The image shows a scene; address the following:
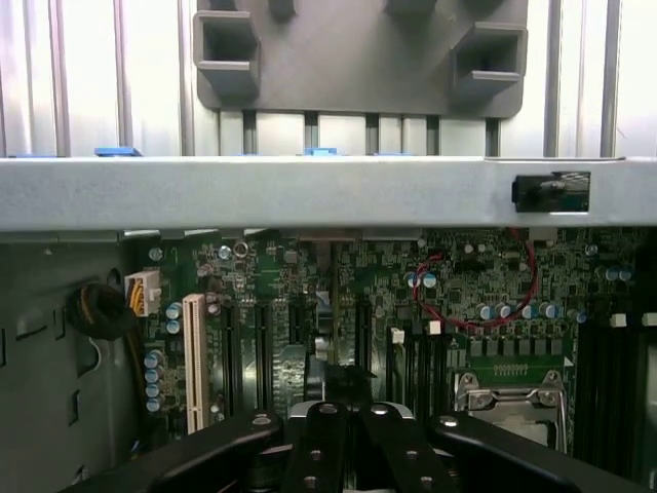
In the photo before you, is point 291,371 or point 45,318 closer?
point 45,318

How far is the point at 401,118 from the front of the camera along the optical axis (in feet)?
0.87

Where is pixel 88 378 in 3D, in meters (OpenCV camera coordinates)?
(-0.121, 0.064, 0.203)

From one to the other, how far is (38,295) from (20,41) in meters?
0.19

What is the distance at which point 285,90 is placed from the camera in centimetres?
25.5

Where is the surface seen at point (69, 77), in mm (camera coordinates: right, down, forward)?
(-164, -110, 253)

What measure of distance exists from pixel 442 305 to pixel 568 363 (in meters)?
0.09

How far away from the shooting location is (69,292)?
18.7 cm

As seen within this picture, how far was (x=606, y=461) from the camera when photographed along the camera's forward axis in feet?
0.86

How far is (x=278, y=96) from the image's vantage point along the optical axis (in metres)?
0.26

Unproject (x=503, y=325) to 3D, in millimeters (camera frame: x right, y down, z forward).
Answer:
(111, 47, 254)

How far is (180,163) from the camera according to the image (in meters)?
0.09

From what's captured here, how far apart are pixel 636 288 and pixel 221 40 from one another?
0.30 m

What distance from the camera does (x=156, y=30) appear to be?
253mm

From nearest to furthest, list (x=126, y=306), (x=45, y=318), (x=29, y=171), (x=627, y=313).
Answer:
(x=29, y=171)
(x=45, y=318)
(x=126, y=306)
(x=627, y=313)

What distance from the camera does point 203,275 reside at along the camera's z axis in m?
0.24

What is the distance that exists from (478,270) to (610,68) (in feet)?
0.54

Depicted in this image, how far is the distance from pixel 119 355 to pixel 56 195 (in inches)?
6.70

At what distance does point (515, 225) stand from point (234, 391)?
0.677 ft

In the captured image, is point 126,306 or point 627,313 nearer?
point 126,306

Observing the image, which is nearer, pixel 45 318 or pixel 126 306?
pixel 45 318

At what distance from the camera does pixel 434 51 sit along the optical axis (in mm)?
257

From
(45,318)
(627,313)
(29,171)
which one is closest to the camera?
(29,171)
